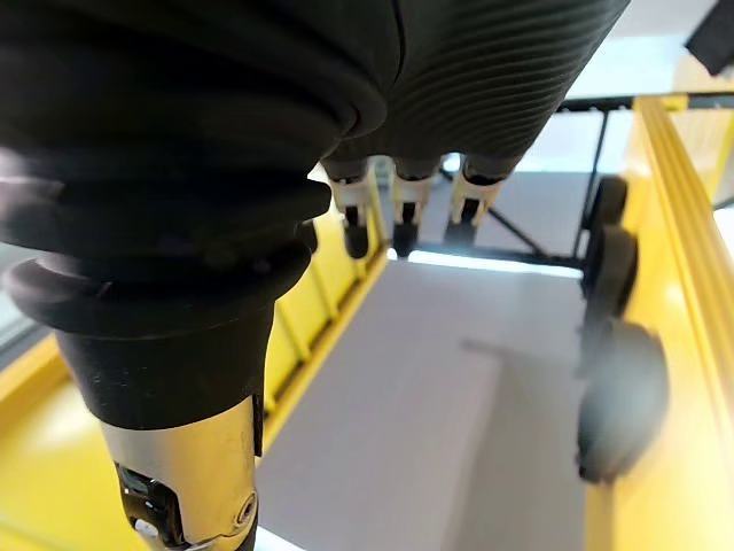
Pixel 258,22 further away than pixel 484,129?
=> no
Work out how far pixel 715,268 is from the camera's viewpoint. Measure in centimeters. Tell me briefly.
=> 35.4 centimeters, roughly.
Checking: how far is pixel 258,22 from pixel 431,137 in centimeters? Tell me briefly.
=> Close to 4.4 centimeters.
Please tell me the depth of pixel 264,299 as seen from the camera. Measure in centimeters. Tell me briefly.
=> 6.4 centimeters, roughly.
